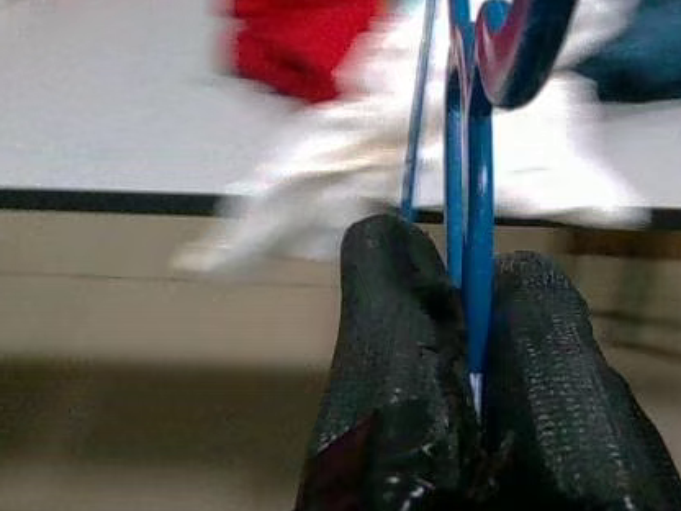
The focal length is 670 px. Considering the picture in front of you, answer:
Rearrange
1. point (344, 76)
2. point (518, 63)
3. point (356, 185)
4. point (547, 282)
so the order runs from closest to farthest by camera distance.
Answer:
point (518, 63)
point (547, 282)
point (356, 185)
point (344, 76)

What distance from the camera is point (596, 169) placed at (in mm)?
383

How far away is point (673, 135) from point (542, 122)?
101mm

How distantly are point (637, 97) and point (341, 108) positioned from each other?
0.762ft

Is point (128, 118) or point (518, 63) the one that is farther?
point (128, 118)

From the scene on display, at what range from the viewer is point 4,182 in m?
0.383

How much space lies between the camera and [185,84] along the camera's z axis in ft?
1.622

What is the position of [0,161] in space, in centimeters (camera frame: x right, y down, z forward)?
(-19.8, -5.6, 40.6)

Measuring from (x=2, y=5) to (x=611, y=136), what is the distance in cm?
59.3

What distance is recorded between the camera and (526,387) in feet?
0.213

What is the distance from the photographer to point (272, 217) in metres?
0.343

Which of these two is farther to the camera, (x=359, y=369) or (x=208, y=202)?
(x=208, y=202)

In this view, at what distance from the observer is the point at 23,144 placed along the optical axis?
1.383 ft

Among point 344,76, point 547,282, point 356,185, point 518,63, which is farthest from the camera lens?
point 344,76

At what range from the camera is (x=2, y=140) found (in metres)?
0.429

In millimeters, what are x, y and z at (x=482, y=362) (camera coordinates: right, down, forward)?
(16, 12, 75)

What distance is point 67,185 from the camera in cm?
37.7

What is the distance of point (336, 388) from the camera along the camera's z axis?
67 mm

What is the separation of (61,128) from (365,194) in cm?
21.9

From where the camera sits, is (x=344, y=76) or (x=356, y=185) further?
(x=344, y=76)

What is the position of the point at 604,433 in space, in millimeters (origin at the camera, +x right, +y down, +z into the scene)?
(24, 16, 58)

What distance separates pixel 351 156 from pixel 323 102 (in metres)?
0.093

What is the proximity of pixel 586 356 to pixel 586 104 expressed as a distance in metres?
0.436
